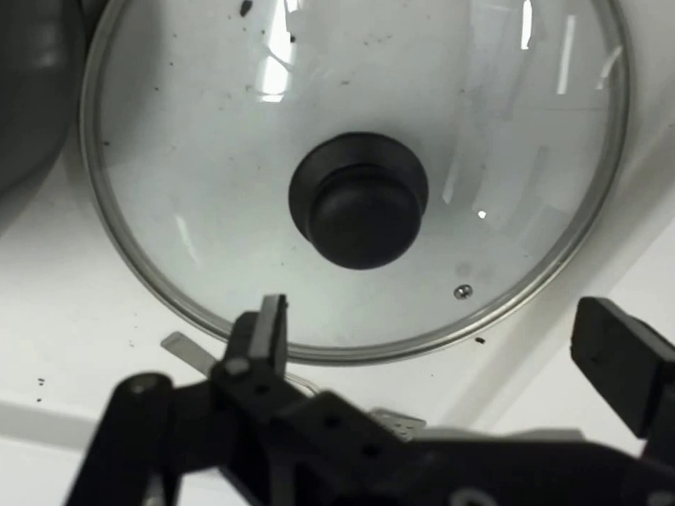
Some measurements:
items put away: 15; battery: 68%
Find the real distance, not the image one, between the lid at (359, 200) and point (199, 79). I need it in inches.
approx. 3.5 inches

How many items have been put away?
15 items

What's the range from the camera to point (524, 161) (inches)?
approx. 10.0 inches

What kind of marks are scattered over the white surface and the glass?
Small dark specks

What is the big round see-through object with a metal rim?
A glass lid

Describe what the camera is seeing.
A clear, round lid with a metal rim and a black handle lies on a white surface. Part of a dark grey object shows in the upper left corner, and some metal utensil-like pieces are partly hidden near the bottom. The black parts of a gripper reach in along the lower edge.

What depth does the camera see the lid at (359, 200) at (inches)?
approx. 8.3 inches

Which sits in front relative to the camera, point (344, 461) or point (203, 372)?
point (344, 461)

